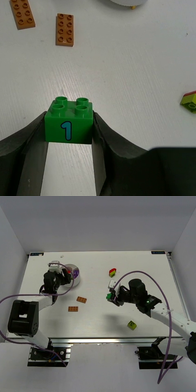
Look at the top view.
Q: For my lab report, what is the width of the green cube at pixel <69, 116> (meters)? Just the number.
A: 0.032
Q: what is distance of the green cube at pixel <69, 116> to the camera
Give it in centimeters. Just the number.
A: 12.0
